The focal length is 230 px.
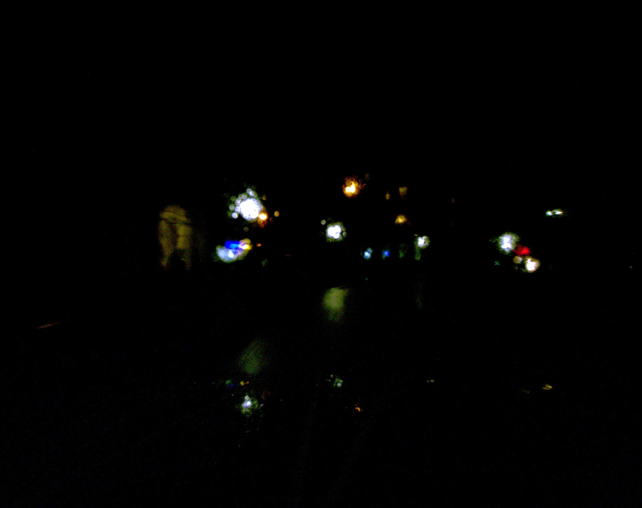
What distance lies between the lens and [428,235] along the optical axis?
105 feet

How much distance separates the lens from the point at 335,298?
29.4 ft

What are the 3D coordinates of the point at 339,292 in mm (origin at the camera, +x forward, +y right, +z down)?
(10251, 781, 1631)

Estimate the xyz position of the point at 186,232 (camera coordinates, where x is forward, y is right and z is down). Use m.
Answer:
(10.11, -6.07, -1.08)

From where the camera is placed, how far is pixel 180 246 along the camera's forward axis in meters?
12.0

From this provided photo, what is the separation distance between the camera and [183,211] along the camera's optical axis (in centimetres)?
945

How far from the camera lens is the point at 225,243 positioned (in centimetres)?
2368

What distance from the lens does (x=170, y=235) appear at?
1427 cm

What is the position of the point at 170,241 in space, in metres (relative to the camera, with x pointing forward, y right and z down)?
(14.31, -9.65, -0.93)

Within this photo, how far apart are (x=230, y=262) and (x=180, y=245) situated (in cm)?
1366

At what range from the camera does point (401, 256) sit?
3671 centimetres

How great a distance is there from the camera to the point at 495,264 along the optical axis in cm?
3638

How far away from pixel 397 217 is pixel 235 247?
21.1 meters

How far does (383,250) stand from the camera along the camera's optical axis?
29195mm
